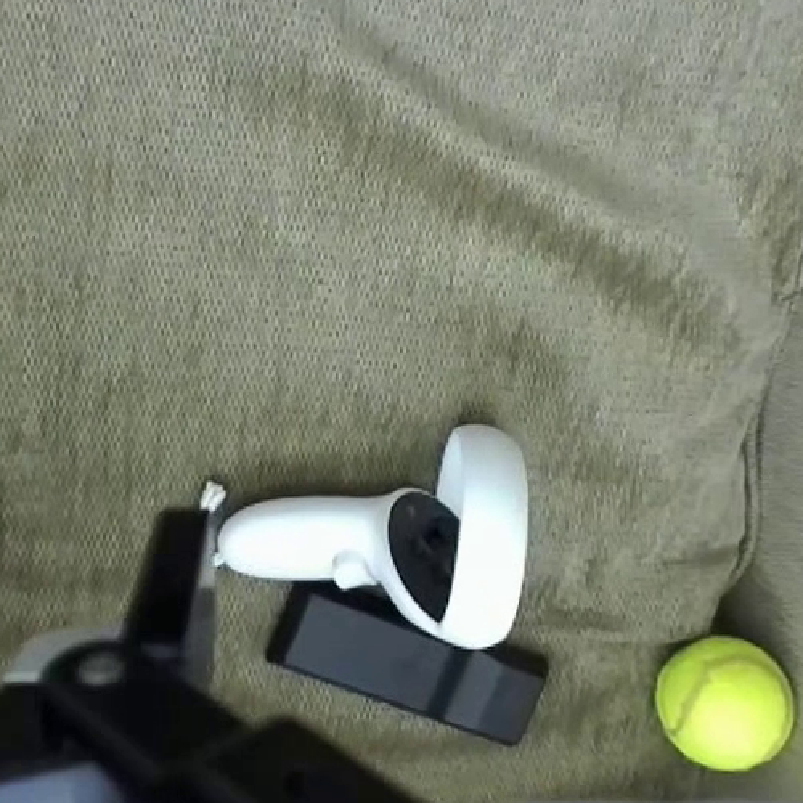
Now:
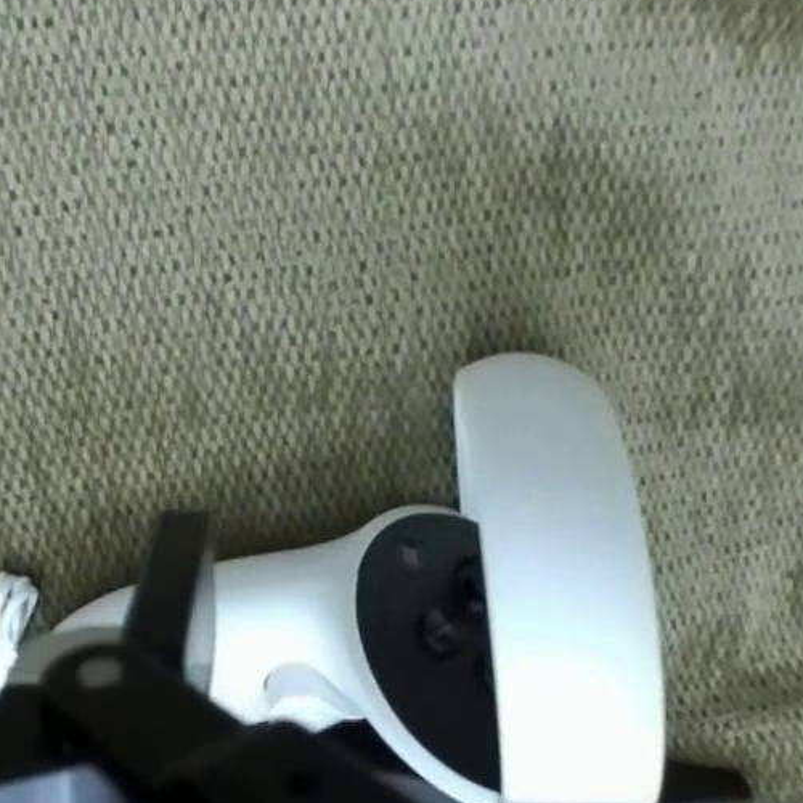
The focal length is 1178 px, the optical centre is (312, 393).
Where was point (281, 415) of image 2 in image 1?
[364, 430]
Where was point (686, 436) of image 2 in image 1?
[552, 479]
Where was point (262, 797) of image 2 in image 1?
on the gripper
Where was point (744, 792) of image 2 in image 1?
[544, 669]
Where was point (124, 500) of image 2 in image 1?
[278, 457]
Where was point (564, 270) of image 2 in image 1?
[510, 388]
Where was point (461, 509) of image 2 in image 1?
[436, 495]
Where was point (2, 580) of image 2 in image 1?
[210, 485]
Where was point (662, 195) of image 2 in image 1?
[563, 362]
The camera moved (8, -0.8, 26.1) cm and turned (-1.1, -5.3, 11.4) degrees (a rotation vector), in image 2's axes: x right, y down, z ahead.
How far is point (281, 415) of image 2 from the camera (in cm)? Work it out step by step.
Same point in image 1: (364, 430)
Lens distortion: small
Without the rotation = (364, 430) rotated by (1.1, 5.3, -11.4) degrees = (477, 386)
Shift in x = 477 − 281 = 196 px
Pixels from centre = 477 − 312 = 165 px
Depth = (focal length × move right − pixels from centre × move ahead) ÷ shift = (1178 × 8 − 165 × 26.1) ÷ 196 = (9424 − 4306.5) ÷ 196 = 5117.5 ÷ 196 = 26.1 cm
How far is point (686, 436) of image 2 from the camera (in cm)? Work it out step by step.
Same point in image 1: (552, 479)
Lens distortion: small
Without the rotation = (552, 479) rotated by (1.1, 5.3, -11.4) degrees = (677, 397)
Shift in y = 397 − 436 = -39 px
Pixels from centre = 397 − 393 = 4 px
Depth = (focal length × move down − pixels from centre × move ahead) ÷ shift = (1178 × (-0.8) − 4 × 26.1) ÷ (-39) = (-942.4 − 104.4) ÷ (-39) = -1046.8 ÷ (-39) = 26.8 cm
